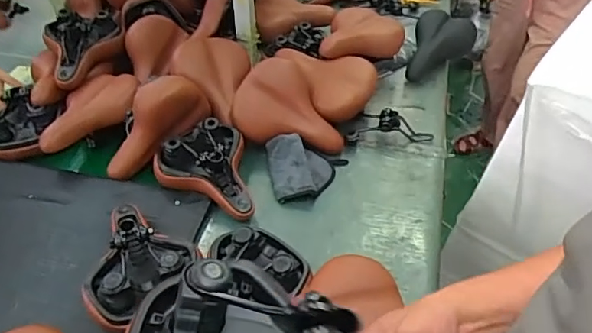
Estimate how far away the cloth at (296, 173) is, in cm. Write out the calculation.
Opposite edges: (267, 168), (335, 169)
Physical span ≈ 14.3 cm
Span in the image = sqrt((335 - 267)^2 + (169 - 168)^2) = 68 px
Focal length ≈ 500 px
Distance = focal length * physical span / span in the image = 500 * 14.3 / 68 = 105.1 cm
